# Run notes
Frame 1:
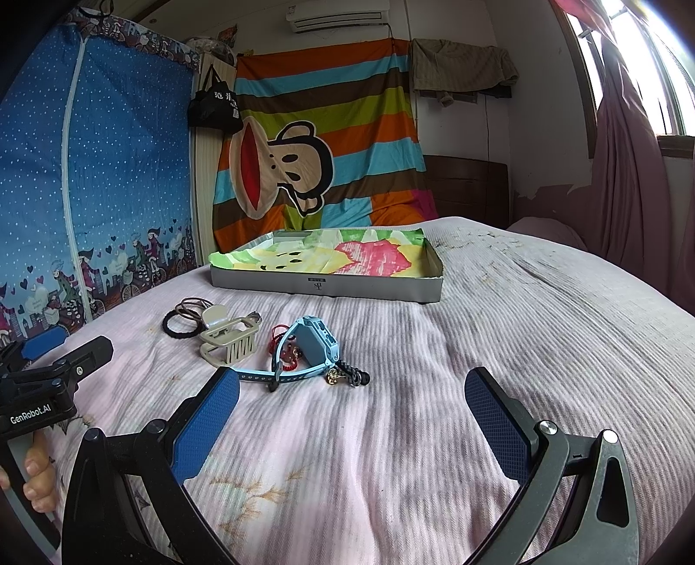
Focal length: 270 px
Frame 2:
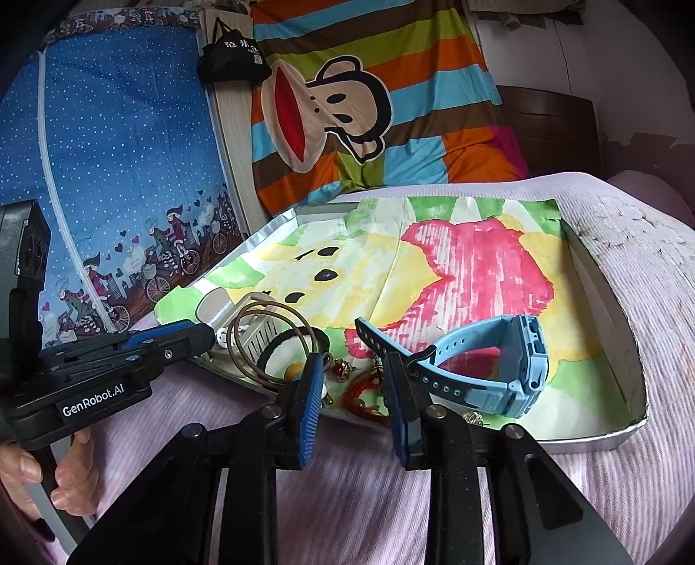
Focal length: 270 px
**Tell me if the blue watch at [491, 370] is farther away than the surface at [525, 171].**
No.

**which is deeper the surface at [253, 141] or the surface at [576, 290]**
surface at [253, 141]

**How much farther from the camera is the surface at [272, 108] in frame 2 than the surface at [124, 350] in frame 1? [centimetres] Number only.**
88.4

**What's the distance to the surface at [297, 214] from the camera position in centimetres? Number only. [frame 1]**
144.9

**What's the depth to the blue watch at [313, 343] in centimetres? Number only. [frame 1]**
24.5

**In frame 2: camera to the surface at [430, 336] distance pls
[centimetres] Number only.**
17.2

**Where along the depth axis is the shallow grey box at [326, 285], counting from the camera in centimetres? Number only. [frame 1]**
34.5

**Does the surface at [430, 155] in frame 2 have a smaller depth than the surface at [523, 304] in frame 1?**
No.

